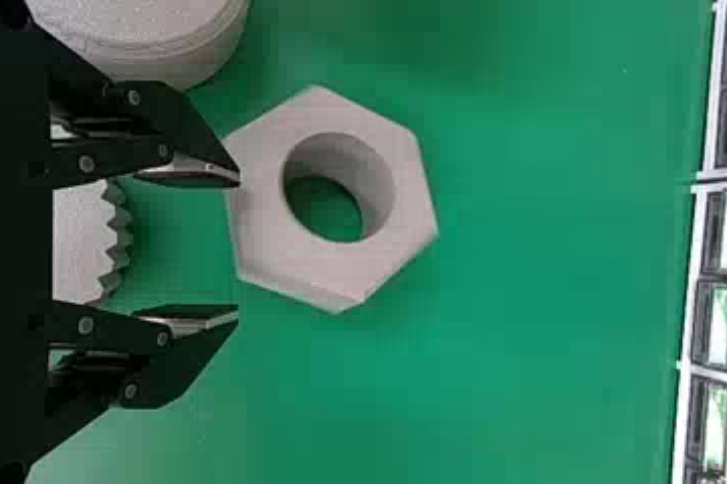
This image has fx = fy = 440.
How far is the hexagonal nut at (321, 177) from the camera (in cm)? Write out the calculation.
True size ≈ 9.9 cm
Opposite edges: (302, 94), (351, 306)
Apparent size = √((351 − 302)² + (306 − 94)²) = 218 px
Distance from the camera = focal length × true size ÷ apparent size = 440 × 9.9 ÷ 218 = 20.0 cm
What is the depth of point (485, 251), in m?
0.293
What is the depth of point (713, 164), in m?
0.386
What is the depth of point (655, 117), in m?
0.371
